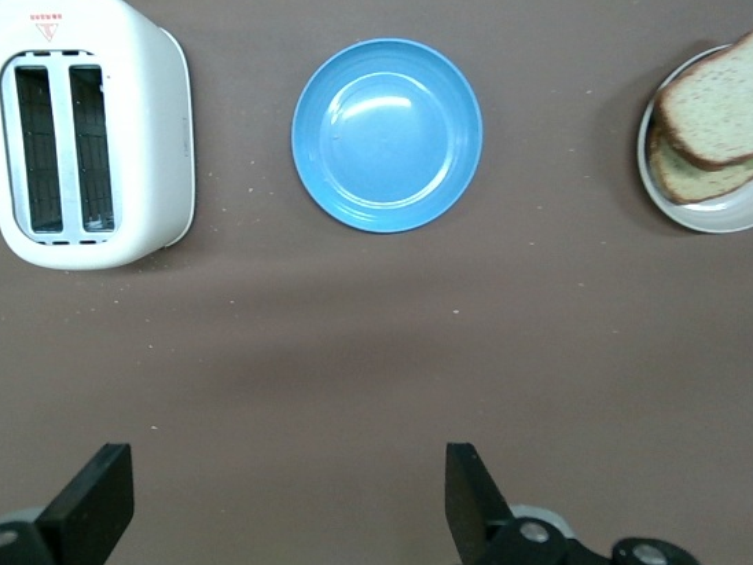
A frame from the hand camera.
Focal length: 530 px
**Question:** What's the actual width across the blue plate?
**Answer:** Approx. 7.7in.

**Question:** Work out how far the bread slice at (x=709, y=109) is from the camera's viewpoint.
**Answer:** Approx. 20.6in.

